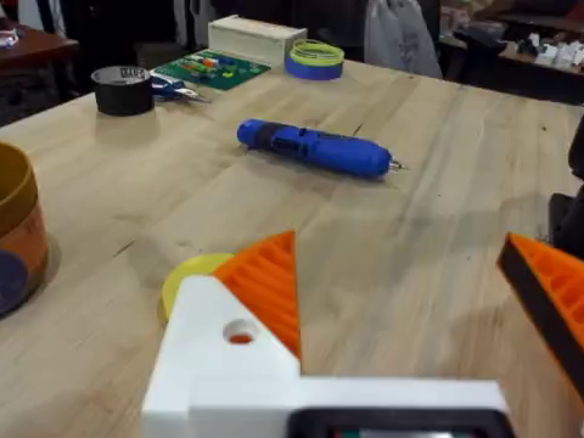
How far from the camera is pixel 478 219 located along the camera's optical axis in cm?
51.0

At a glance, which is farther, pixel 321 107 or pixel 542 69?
pixel 542 69

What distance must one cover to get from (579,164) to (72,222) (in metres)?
0.482

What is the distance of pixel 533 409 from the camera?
1.038ft

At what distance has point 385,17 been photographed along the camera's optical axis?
4.607ft

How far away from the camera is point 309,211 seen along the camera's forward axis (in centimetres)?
50.0

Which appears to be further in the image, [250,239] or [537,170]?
[537,170]

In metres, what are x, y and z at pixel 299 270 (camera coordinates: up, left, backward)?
(-0.049, -0.008, -0.419)

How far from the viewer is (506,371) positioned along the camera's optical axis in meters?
0.341

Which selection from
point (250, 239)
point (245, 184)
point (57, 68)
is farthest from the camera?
point (57, 68)

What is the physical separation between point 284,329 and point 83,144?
542 mm

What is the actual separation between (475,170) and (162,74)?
565 mm

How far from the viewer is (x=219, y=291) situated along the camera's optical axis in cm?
14.6

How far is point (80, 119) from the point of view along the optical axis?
645mm

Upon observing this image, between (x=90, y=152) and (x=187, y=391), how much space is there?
1.747 feet

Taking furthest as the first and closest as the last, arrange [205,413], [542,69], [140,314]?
[542,69]
[140,314]
[205,413]

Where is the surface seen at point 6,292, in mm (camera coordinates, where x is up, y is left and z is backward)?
(-56, 217, -338)

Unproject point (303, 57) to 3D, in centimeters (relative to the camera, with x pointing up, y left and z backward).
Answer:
(31.5, -2.3, -86.9)

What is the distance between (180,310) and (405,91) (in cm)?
80.2

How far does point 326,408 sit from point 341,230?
378 millimetres

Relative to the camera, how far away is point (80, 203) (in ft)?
1.579

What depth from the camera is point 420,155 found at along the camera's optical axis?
634 mm

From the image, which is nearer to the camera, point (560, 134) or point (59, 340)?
point (59, 340)
